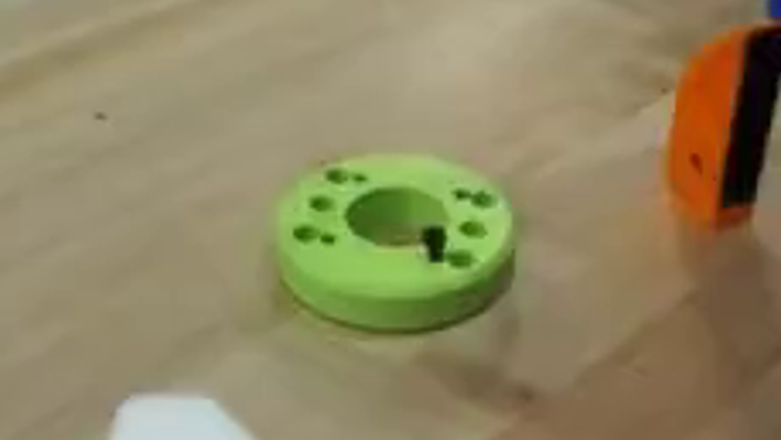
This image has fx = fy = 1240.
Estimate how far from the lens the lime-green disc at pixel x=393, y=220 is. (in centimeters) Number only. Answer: 48.1
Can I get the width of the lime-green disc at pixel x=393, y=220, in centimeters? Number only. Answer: 8.5
